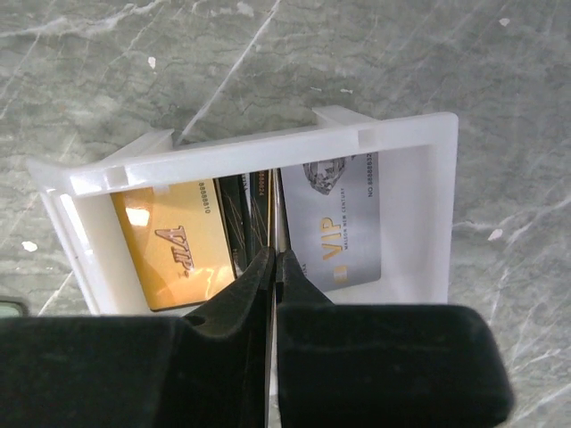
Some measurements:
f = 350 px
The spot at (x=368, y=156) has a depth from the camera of 19.1 centimetres.
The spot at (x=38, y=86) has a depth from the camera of 17.6 centimetres.
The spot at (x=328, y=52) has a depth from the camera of 18.7 centimetres.
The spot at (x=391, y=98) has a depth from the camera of 20.0 centimetres.
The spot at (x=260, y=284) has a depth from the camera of 10.2 centimetres.
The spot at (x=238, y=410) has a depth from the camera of 6.1 centimetres.
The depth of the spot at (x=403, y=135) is 12.9 centimetres.
